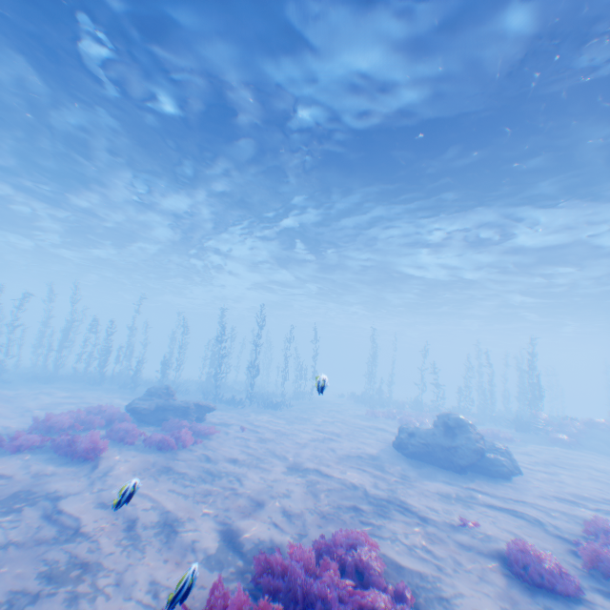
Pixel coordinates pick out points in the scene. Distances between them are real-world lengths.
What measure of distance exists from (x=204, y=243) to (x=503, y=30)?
74.7ft

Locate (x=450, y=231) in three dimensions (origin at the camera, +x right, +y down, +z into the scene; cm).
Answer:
(900, -458, 1889)

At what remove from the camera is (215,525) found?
22.5ft

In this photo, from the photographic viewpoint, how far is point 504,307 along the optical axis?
36156 mm

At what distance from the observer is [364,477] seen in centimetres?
1088

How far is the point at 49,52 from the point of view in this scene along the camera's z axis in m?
9.91

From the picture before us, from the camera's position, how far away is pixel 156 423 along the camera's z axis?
1472cm

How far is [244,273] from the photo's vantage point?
3391 centimetres

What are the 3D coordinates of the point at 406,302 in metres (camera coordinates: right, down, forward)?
(13.10, -0.31, 39.38)

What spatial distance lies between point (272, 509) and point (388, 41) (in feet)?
42.5

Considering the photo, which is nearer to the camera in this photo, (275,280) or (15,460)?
(15,460)

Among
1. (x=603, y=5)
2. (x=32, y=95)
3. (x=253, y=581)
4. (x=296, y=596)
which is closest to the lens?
(x=296, y=596)

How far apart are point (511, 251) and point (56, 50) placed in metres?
25.0

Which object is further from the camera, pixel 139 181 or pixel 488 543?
pixel 139 181

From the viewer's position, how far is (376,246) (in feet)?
73.8

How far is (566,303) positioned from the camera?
104 feet

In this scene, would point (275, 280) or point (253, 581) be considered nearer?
point (253, 581)

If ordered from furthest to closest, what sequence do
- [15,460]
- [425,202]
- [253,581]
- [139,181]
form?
[139,181] → [425,202] → [15,460] → [253,581]

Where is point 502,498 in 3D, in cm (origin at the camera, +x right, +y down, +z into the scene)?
(671, 658, 1034)

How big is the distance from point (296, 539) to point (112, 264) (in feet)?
128

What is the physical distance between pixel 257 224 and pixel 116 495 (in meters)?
16.9

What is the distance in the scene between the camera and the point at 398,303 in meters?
40.4

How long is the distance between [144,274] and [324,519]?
39869 mm
